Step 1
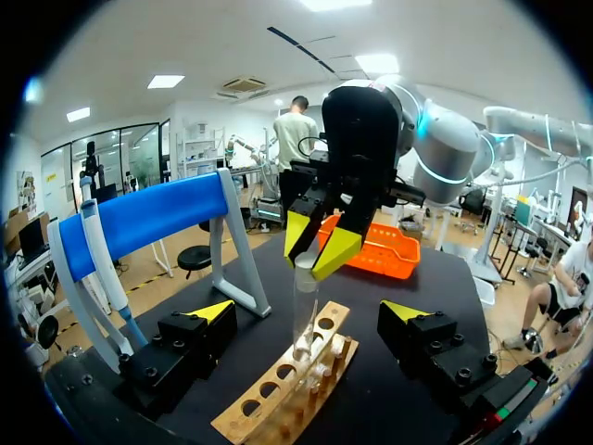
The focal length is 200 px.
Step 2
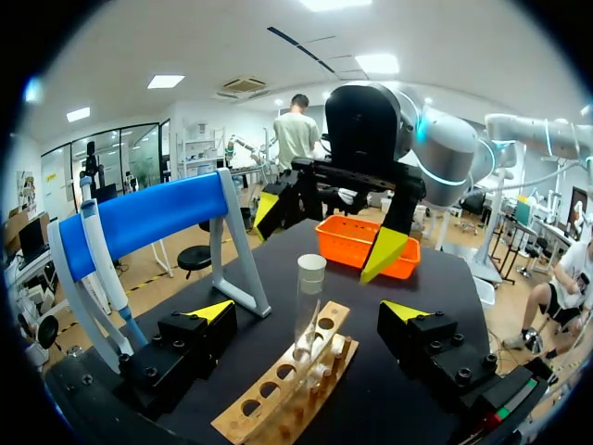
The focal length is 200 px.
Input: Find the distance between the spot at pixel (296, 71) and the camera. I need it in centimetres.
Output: 268.7cm
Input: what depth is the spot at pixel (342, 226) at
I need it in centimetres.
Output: 64.6cm
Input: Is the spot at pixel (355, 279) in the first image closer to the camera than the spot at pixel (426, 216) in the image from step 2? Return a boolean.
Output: True
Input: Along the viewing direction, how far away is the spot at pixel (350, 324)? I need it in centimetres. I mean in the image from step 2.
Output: 33.8cm
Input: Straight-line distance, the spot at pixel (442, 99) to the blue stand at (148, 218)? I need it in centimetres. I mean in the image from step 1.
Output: 462.2cm
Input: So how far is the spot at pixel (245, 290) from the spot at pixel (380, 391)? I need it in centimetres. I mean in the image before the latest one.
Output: 34.7cm
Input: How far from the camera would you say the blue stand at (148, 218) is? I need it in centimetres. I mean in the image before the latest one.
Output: 18.7cm
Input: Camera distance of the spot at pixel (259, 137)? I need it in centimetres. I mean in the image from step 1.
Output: 550.0cm
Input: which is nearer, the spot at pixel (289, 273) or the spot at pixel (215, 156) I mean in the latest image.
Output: The spot at pixel (289, 273)
